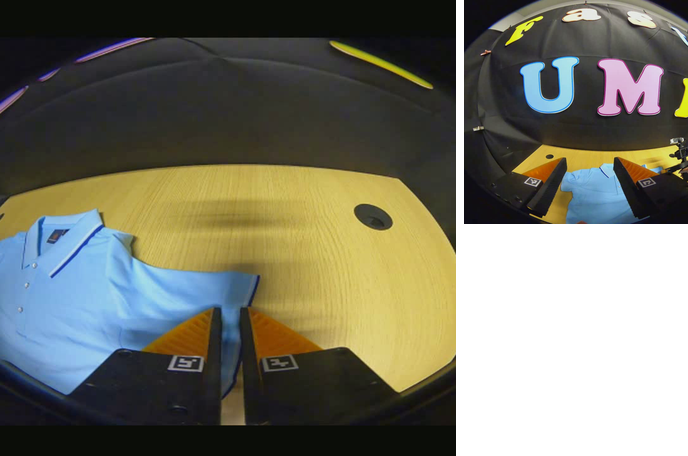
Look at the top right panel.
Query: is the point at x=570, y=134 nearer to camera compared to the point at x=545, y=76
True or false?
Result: false
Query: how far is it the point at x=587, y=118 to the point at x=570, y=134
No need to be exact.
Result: Estimated: 161 mm.
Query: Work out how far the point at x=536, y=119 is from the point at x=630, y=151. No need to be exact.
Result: Approximately 656 mm.
